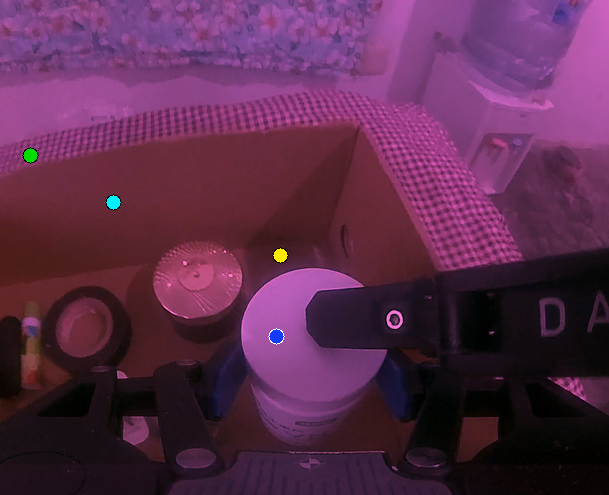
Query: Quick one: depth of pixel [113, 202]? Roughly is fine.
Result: Approximately 251mm.
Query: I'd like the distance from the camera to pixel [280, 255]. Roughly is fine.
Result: Roughly 326mm.
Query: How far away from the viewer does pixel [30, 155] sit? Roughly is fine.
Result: Looks like 366mm.
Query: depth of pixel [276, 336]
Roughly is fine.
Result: 120mm from the camera.
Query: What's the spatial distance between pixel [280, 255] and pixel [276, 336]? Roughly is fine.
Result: I'd say 207mm.
